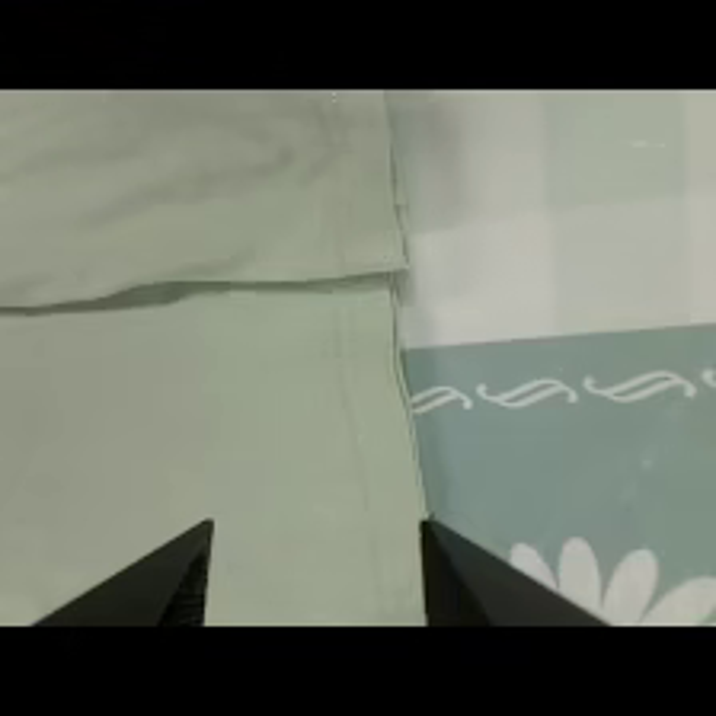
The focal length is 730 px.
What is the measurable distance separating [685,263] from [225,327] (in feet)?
0.552

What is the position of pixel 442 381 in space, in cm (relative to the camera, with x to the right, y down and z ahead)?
(5.0, -0.6, 27.5)

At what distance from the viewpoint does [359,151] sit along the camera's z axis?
26.2 cm

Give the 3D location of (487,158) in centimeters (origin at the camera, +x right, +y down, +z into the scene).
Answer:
(6.0, -8.1, 24.8)

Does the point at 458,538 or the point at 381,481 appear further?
the point at 381,481

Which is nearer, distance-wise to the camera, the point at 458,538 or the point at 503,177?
the point at 458,538

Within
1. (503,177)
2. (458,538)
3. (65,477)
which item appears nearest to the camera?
(458,538)

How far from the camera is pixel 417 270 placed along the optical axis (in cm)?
26.6

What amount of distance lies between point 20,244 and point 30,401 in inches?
2.83

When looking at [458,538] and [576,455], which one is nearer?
[458,538]

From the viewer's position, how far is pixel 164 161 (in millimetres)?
287

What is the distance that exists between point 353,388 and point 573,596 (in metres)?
0.116

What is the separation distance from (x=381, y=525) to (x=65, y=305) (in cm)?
16.6

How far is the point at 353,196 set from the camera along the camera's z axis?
267 millimetres

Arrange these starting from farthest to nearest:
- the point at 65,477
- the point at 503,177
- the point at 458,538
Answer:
the point at 65,477 > the point at 503,177 > the point at 458,538

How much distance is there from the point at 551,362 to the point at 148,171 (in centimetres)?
17.1

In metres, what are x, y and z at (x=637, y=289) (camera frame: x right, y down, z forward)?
(0.109, -0.036, 0.244)

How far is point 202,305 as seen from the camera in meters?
0.299

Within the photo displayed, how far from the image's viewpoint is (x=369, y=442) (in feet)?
0.959

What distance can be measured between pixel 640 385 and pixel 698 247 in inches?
1.89

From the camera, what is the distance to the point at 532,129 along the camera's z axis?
0.240 meters

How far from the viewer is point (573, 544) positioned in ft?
0.903

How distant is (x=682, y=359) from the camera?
0.246 m
